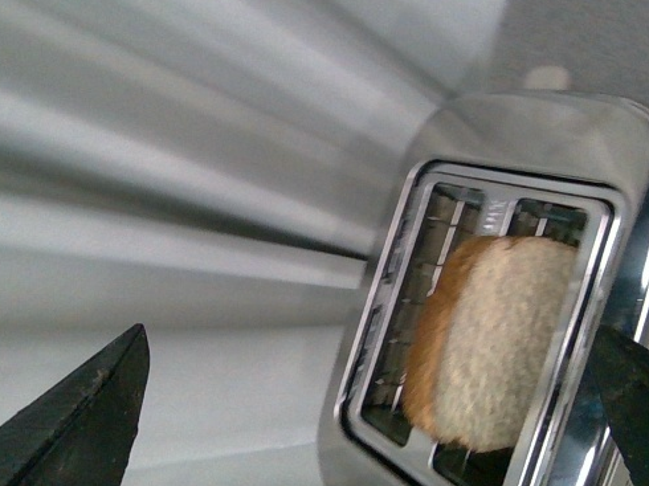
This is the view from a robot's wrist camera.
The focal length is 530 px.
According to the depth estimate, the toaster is 8.9 inches from the camera.
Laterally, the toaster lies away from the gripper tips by 4.4 inches right.
